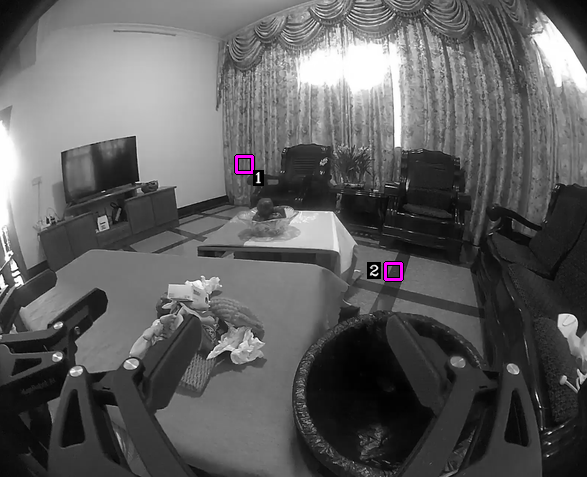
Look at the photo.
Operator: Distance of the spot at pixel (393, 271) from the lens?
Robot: 1.64m.
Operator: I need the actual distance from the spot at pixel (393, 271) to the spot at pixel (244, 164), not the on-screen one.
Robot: 3.16m.
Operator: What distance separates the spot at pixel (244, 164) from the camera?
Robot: 3.85m.
